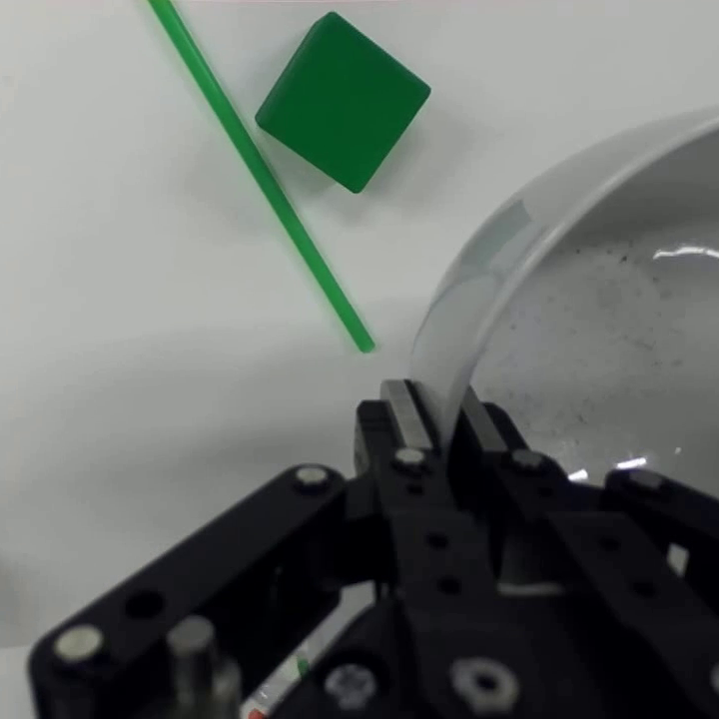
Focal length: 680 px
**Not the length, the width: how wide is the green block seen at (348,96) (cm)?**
5.2

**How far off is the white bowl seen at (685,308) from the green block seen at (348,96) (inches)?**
5.6

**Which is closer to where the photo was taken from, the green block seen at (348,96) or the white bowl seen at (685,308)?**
white bowl

